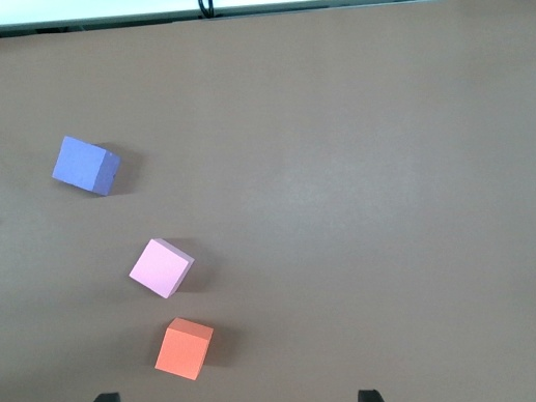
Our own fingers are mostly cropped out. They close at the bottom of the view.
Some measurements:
With respect to the gripper tips, the lateral displacement of the orange block at [186, 342] is 0.098 meters to the left.
Only counting the approach direction, the pink block at [163, 264] is forward of the fingertip plane by 0.381 meters.
In the pointing direction, the distance still to close between the jaws and the orange block at [186, 342] is 0.376 meters.
The TCP must translate sideways to align with the pink block at [163, 264], by 0.127 meters to the left.
